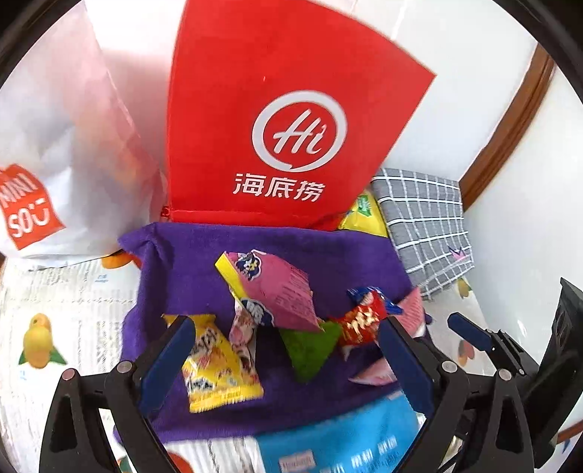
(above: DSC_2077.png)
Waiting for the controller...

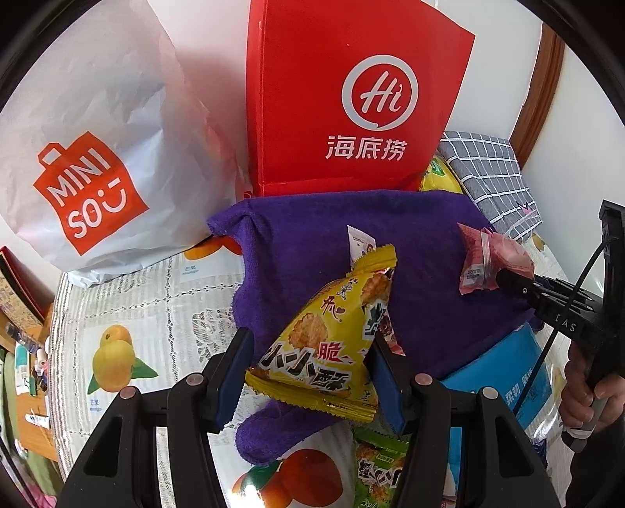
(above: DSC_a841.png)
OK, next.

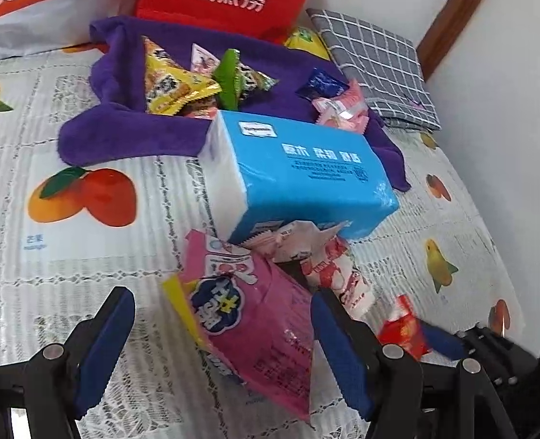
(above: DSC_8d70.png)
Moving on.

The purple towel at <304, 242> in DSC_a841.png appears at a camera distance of 0.247 m.
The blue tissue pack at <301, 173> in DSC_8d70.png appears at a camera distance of 0.198 m.
